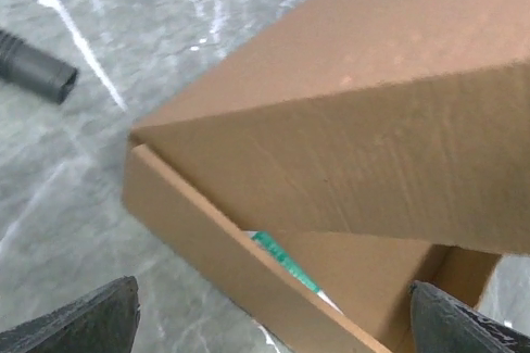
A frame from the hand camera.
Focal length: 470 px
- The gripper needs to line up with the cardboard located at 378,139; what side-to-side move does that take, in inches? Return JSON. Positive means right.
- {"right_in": 1.2}
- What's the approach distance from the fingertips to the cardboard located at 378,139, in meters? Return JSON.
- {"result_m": 0.030}
